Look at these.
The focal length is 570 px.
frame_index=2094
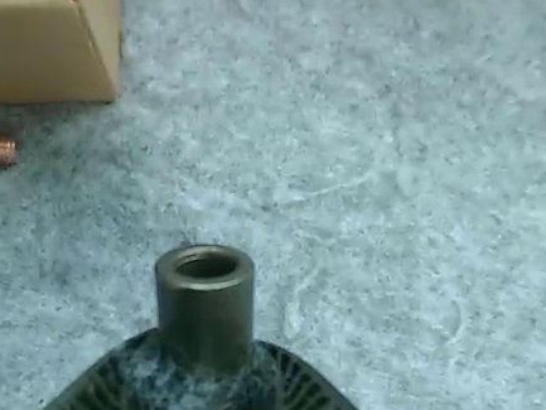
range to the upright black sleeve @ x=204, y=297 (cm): 9
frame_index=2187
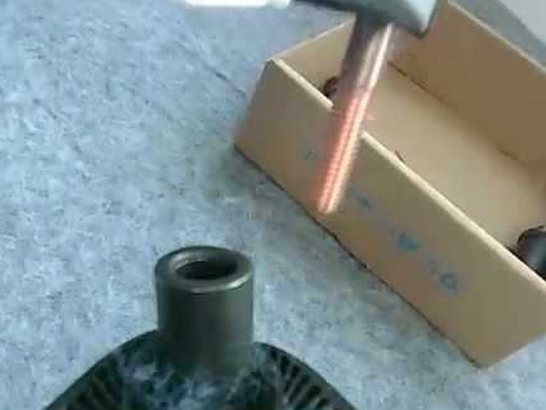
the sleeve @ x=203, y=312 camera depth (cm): 9
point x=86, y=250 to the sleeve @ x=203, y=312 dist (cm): 13
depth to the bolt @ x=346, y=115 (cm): 13
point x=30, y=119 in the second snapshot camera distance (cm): 25
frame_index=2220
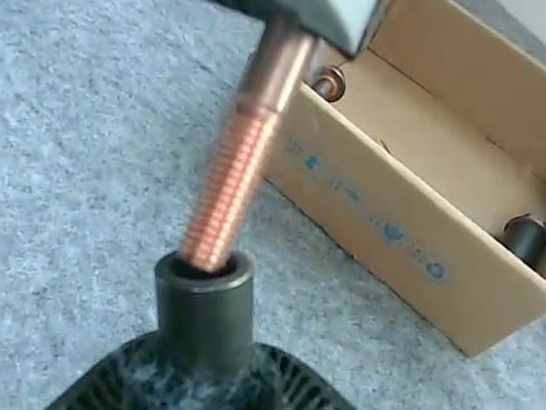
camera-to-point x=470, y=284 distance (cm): 22
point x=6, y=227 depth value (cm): 21
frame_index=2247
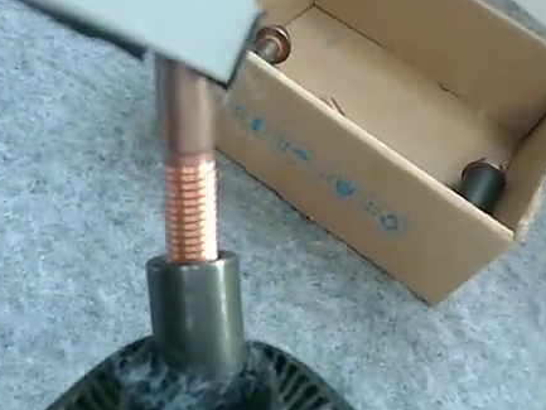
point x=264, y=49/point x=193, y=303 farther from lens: point x=264, y=49
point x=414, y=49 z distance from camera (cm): 34
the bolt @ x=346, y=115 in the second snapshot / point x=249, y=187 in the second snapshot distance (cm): 14
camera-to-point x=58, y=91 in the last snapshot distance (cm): 26
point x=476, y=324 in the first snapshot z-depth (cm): 17
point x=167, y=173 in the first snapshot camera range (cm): 18
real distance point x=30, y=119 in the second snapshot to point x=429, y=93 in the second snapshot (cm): 23
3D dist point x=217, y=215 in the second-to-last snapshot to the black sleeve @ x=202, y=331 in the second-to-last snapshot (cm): 2
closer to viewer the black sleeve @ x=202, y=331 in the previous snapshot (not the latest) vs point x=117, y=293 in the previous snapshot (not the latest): black sleeve @ x=202, y=331 in the previous snapshot (not the latest)
